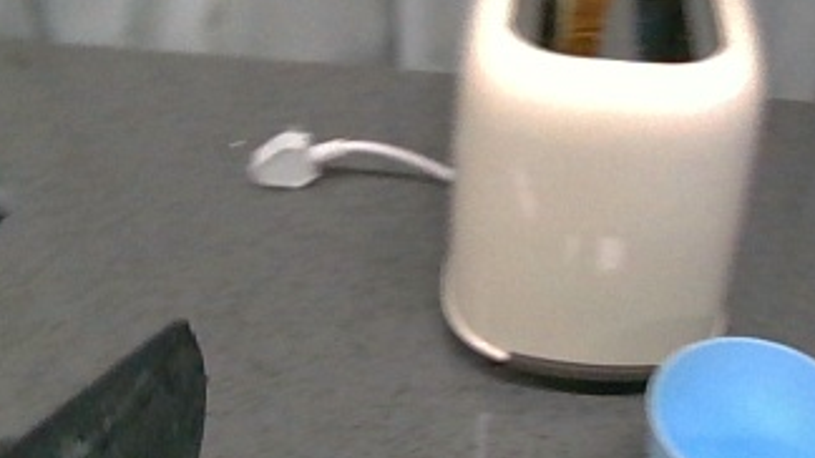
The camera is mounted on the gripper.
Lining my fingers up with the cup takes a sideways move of 0.092 m to the right.
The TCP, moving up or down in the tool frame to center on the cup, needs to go 0.237 m down.
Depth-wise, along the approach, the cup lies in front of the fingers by 0.228 m.
